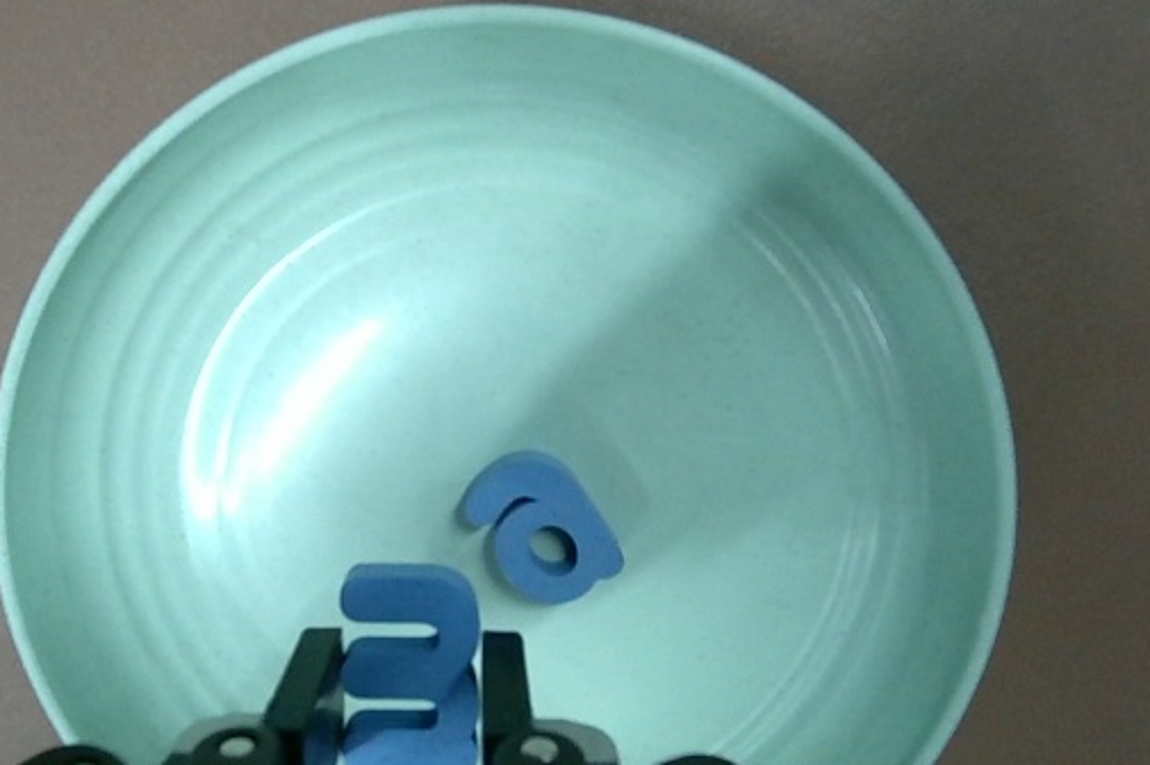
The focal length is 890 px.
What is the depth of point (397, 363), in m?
0.189
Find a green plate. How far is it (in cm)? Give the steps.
Pixel: (440, 240)
Edge pixels: (10, 354), (1011, 456)
Apparent span = √((1011 - 10)² + (456 - 354)²) = 1006 px
True span ≈ 18.9 cm
Depth = focal length · true span / apparent span = 890 · 18.9 / 1006 = 16.7 cm
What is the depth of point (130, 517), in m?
0.195
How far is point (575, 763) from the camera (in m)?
0.115
